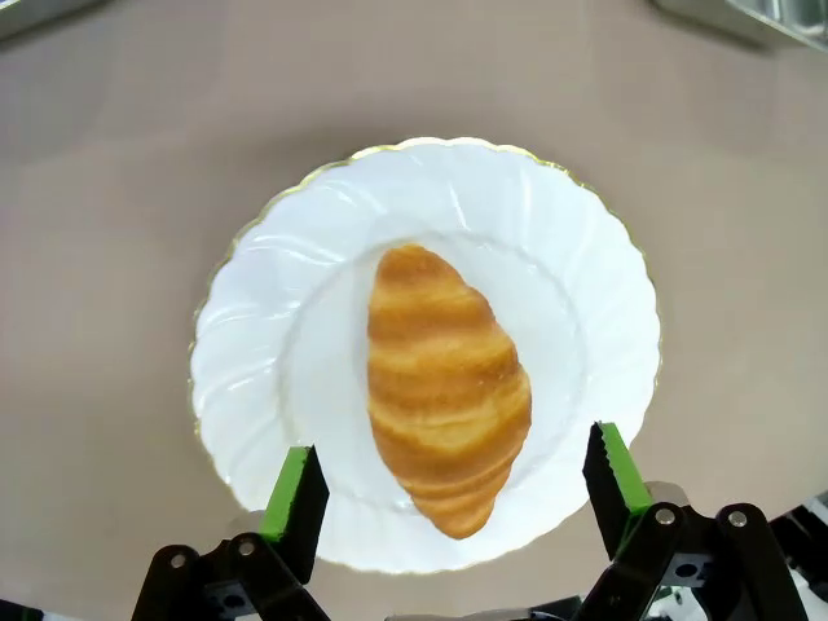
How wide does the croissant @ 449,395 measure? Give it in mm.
Approx. 67 mm
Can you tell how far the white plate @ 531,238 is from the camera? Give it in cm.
Approx. 19.3 cm
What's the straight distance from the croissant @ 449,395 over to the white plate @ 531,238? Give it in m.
Approx. 0.075 m
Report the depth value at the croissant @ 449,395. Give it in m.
Approx. 0.173 m
